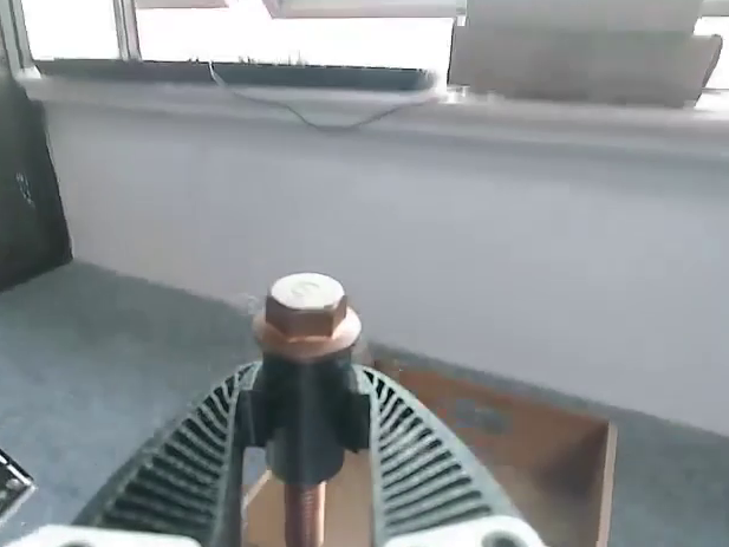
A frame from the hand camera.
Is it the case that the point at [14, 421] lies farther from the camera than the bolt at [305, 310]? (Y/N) Y
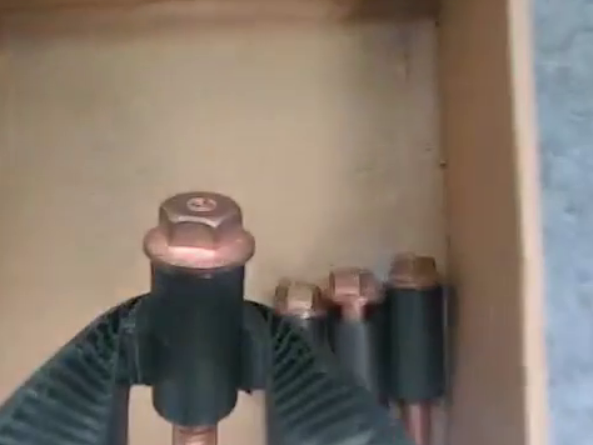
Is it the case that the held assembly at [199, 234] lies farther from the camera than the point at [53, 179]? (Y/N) N
